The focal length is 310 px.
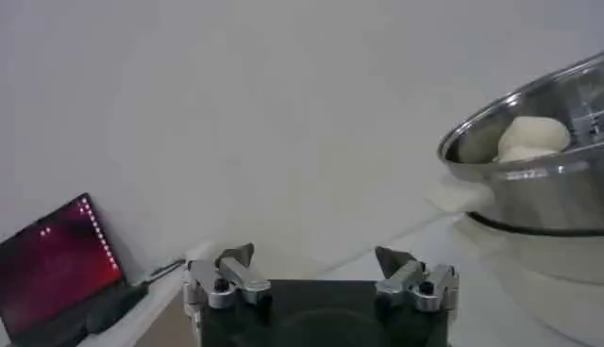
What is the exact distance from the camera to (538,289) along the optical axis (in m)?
0.327

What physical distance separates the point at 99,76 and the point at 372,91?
0.644m

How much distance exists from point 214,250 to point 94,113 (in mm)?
451

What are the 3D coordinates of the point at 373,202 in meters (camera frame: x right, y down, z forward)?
(0.167, 0.065, 0.709)

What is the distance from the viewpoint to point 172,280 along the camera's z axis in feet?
1.980

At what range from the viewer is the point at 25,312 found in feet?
2.762

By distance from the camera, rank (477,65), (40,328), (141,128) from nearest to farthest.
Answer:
(477,65), (141,128), (40,328)

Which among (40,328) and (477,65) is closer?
(477,65)

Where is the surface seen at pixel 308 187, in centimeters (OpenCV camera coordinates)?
(1.9, 3.1, 72.4)

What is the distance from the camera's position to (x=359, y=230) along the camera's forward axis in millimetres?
728

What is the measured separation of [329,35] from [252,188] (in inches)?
14.98

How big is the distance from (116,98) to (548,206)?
2.763 feet

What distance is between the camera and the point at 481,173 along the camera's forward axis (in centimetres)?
29.2

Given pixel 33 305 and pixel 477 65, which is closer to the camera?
pixel 477 65

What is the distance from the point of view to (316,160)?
0.708 metres

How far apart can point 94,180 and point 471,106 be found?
2.996 ft

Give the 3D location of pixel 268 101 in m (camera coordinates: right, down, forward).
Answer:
(-0.070, -0.162, 0.696)

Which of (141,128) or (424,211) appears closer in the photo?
(424,211)

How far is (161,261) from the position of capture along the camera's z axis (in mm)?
820

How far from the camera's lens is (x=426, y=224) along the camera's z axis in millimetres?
691

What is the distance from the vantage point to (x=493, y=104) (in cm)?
44.6

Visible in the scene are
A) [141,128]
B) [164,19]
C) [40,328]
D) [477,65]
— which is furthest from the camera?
[40,328]

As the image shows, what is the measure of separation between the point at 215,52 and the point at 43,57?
440 millimetres
